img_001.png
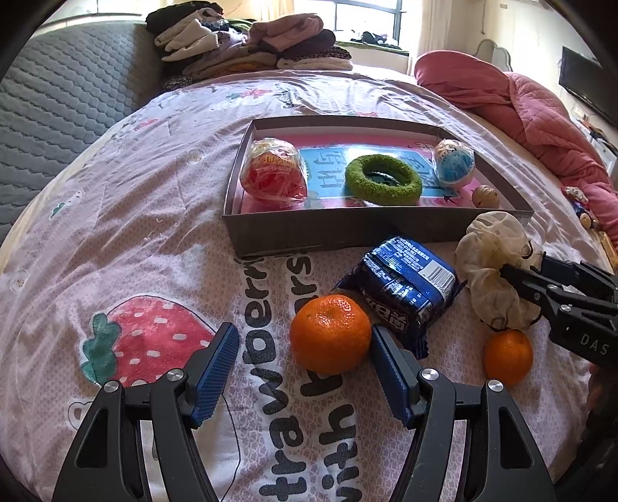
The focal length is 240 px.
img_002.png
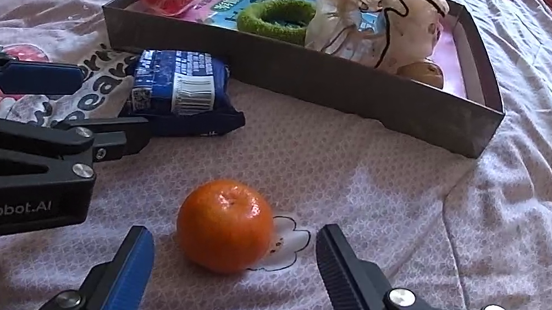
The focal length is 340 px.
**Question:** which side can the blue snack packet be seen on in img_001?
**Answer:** right

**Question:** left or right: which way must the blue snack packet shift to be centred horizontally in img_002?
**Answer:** right

